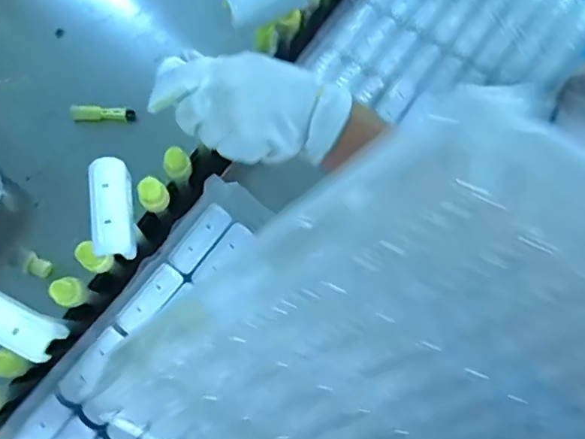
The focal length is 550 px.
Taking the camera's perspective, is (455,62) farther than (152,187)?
Yes

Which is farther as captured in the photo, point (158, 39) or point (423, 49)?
point (158, 39)

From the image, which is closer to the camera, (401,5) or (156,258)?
(156,258)

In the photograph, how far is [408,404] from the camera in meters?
0.331

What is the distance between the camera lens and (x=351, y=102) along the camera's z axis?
436mm

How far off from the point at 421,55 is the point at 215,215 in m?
0.334

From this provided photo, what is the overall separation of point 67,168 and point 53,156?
0.023 m

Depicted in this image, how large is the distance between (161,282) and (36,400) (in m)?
0.162

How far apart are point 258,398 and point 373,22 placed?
0.508m

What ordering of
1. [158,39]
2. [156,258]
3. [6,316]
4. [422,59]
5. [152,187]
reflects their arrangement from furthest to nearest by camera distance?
[158,39] > [422,59] > [156,258] > [152,187] > [6,316]

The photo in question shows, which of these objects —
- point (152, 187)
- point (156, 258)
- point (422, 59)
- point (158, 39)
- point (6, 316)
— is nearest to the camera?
point (6, 316)

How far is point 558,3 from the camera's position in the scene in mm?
696

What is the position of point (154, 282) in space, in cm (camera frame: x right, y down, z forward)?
(-13.9, 6.3, 54.1)

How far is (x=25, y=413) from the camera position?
50.8 centimetres

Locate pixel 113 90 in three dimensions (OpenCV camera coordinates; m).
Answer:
(-0.243, -0.175, 0.725)

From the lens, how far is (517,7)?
692 millimetres

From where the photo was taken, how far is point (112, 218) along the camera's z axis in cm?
41.1

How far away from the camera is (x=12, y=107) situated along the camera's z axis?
69.4cm

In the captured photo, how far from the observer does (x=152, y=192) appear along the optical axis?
19.27 inches

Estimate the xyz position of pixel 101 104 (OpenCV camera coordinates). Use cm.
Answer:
(-26.0, -15.6, 72.4)

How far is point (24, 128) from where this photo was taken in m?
0.698

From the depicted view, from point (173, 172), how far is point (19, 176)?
315 mm

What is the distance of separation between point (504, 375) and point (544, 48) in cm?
52.3
